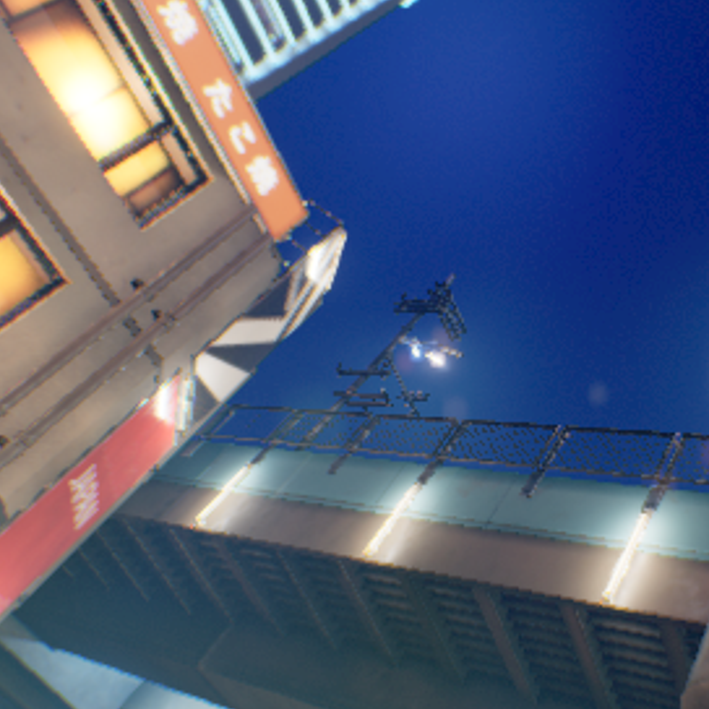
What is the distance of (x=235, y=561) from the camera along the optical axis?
19.3 metres

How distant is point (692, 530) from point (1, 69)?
38.6 ft

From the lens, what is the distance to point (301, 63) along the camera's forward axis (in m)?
53.8

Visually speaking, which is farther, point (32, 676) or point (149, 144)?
point (32, 676)

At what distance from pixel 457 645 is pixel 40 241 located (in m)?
10.4

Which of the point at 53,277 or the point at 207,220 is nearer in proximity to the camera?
the point at 53,277

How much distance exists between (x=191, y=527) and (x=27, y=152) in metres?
9.58

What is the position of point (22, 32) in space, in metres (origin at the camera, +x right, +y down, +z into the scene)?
(-4.35, -4.37, 13.10)

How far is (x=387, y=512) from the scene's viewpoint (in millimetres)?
16654

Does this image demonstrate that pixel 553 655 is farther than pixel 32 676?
No

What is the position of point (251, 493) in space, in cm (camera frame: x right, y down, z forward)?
(-210, 319, 1942)

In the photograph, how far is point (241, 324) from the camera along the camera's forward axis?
15612mm

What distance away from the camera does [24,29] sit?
13.1 m

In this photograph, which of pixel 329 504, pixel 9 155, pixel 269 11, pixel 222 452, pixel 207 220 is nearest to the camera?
pixel 9 155

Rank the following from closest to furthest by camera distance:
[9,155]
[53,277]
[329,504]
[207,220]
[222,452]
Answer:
1. [9,155]
2. [53,277]
3. [207,220]
4. [329,504]
5. [222,452]

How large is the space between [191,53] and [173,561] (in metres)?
13.0

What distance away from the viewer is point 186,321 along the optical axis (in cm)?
1420

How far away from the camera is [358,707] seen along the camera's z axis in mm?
17413

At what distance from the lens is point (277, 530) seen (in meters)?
17.8

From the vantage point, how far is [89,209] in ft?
43.0

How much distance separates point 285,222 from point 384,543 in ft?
20.2

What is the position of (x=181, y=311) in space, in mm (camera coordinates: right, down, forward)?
(-2469, -595, 13687)

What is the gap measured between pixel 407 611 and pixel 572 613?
471cm
